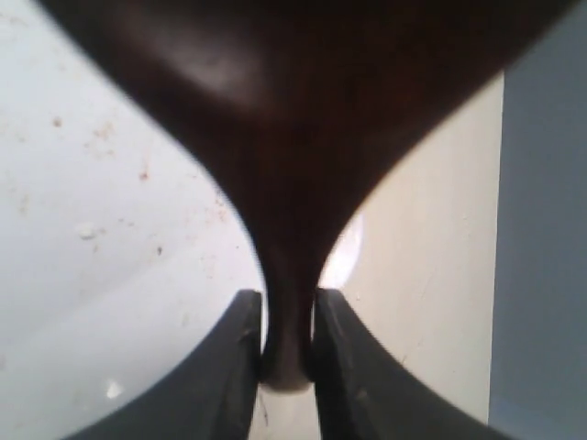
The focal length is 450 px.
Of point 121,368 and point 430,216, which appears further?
point 430,216

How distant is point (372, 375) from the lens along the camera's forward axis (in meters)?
0.08

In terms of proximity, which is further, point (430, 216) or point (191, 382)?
point (430, 216)

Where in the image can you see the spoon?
[285,137]

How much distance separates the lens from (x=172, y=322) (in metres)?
0.16

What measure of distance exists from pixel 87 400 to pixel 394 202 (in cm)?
19.4

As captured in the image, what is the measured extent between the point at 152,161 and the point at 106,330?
5.6 centimetres

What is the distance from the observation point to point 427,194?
0.31 meters

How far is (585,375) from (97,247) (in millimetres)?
580

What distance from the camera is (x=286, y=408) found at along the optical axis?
228 mm

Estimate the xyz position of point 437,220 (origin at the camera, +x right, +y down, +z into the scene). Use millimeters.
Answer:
(106, 14, 331)

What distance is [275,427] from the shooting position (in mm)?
223

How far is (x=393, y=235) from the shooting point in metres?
0.28

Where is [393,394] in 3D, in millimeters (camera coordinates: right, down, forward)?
(16, 30, 71)

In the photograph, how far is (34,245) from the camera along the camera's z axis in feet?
0.41

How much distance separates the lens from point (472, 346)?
45.2cm

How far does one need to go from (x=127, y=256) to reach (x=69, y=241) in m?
0.02

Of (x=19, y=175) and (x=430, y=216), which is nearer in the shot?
(x=19, y=175)
